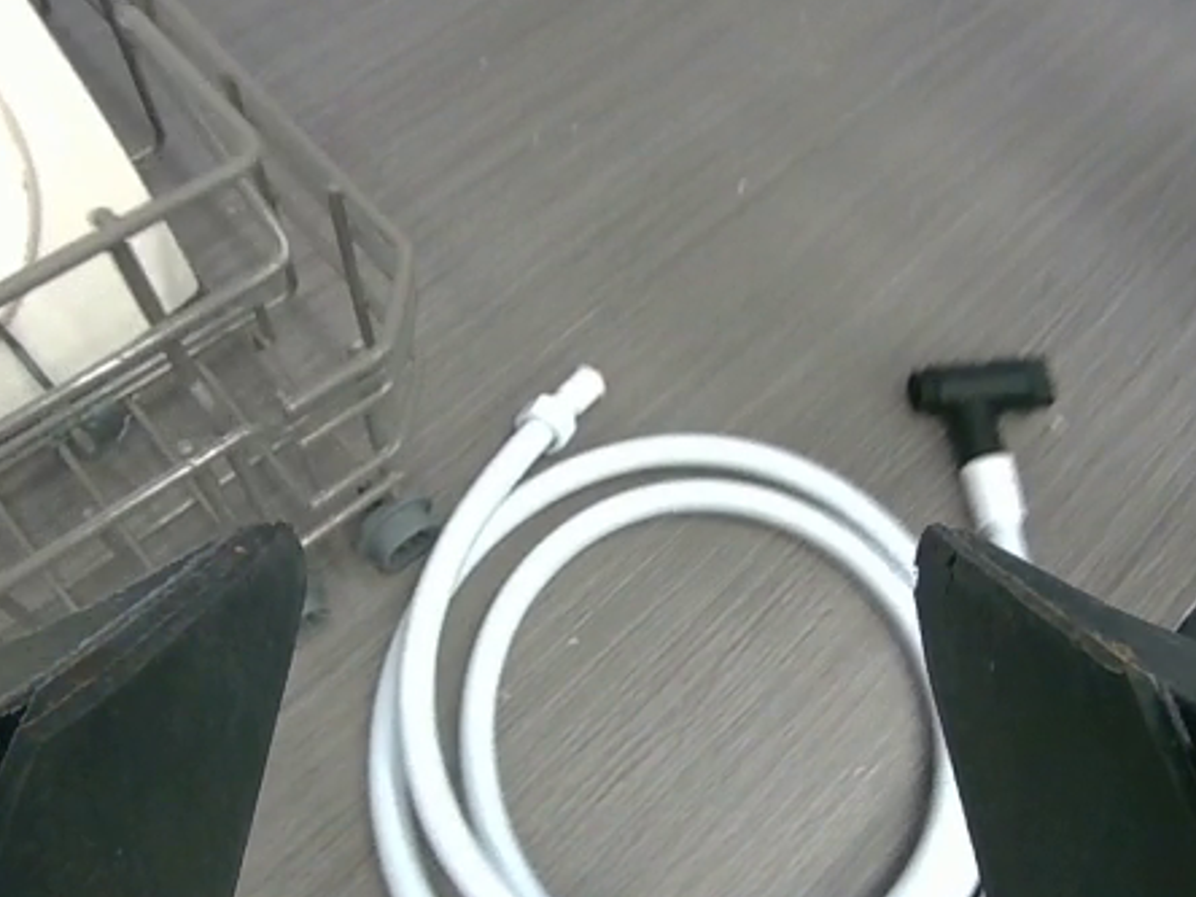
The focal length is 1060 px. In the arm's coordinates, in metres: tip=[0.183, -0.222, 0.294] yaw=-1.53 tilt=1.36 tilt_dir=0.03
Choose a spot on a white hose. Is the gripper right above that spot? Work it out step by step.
White hose: pixel (758, 483)
Going straight down, the gripper lands at: (555, 811)
Offset right in the picture ≈ 0.084 m
Offset up in the picture ≈ 0.137 m
Picture right, in the arm's axes = (cos(yaw), sin(yaw)) = (cos(-1.53), sin(-1.53)) = (0.041, -0.999)
Picture up, in the arm's axes = (-sin(yaw), cos(yaw)) = (0.999, 0.041)
Move = offset right * picture right + offset up * picture up = 0.084 * (0.041, -0.999) + 0.137 * (0.999, 0.041) = (0.140, -0.078) m
Target = tip + move = (0.183, -0.222) + (0.140, -0.078) = (0.323, -0.300) m
Length of the move = sqrt(0.140^2 + (-0.078)^2) = 0.160 m
Lined up (within 0.02 m)? 0.160 >= 0.02, so no
